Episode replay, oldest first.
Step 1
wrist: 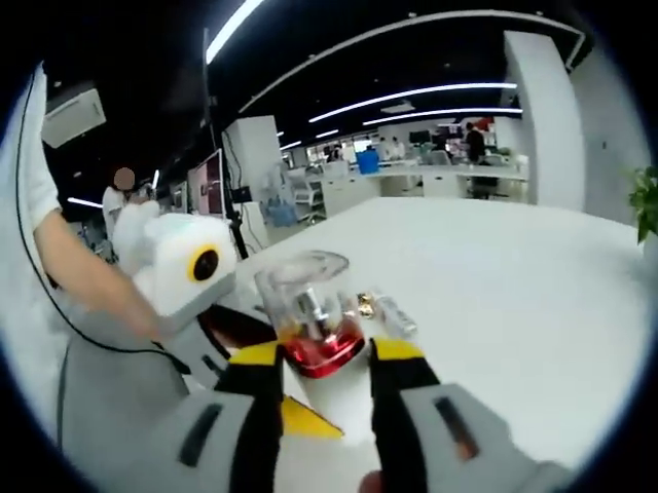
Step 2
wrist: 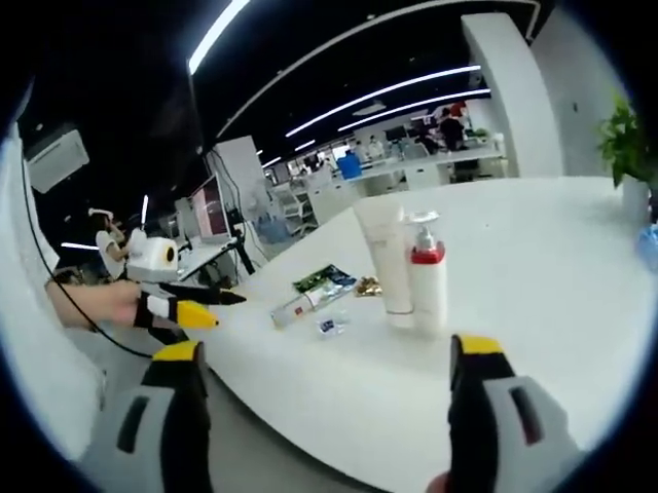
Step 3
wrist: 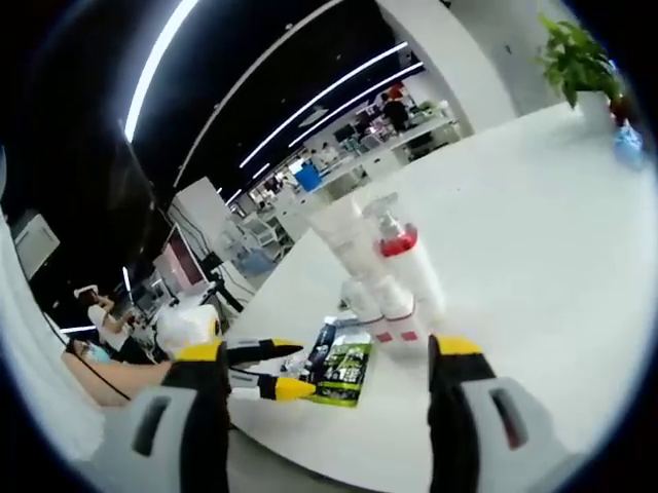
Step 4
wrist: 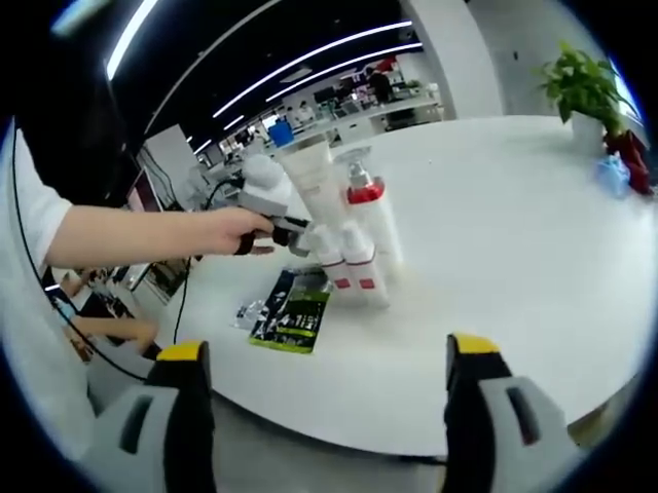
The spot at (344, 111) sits 11 feet from the camera.
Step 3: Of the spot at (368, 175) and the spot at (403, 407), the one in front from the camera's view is the spot at (403, 407).
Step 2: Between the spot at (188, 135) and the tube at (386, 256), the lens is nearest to the tube at (386, 256).
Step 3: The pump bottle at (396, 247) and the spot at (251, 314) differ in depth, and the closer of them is the pump bottle at (396, 247).
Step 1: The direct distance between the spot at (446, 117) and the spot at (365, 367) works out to 19 feet.
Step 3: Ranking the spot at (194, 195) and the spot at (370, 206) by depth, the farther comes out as the spot at (194, 195).
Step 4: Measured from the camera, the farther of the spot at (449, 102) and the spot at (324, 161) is the spot at (449, 102).
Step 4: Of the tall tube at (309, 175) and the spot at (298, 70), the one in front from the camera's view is the tall tube at (309, 175).
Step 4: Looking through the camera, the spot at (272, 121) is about 15 feet away.
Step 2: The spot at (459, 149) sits 10 feet from the camera.
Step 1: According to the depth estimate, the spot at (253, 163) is 14 feet from the camera.
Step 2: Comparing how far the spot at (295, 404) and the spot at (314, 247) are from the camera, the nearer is the spot at (295, 404).
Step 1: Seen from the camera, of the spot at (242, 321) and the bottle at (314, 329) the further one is the spot at (242, 321).
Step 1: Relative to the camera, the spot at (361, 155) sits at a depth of 9 feet.
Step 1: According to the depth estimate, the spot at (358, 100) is 14 feet from the camera.
